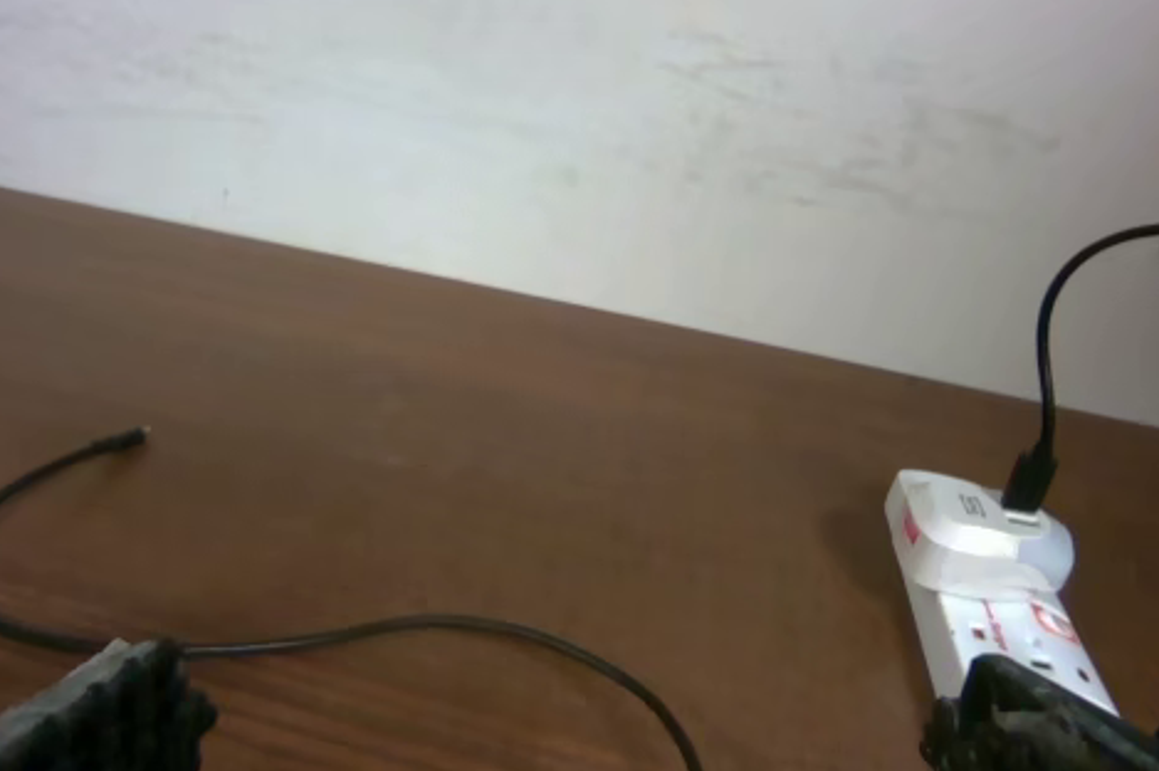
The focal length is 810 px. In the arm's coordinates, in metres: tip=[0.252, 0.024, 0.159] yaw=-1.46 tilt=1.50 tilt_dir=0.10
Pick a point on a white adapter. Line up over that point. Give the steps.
White adapter: pixel (984, 554)
Going straight down, the gripper lands: below the picture
Gap right in the picture ≈ 0.193 m
Gap up in the picture ≈ 0.202 m
Picture right, in the arm's axes = (cos(yaw), sin(yaw)) = (cos(-1.46), sin(-1.46)) = (0.111, -0.994)
Picture up, in the arm's axes = (-sin(yaw), cos(yaw)) = (0.994, 0.111)
Move = gap right * picture right + gap up * picture up = 0.193 * (0.111, -0.994) + 0.202 * (0.994, 0.111) = (0.222, -0.169) m
Goal = tip + move = (0.252, 0.024) + (0.222, -0.169) = (0.474, -0.145) m
Length of the move = sqrt(0.222^2 + (-0.169)^2) = 0.279 m
Lined up before the move (within 0.02 m)? 0.279 >= 0.02, so no
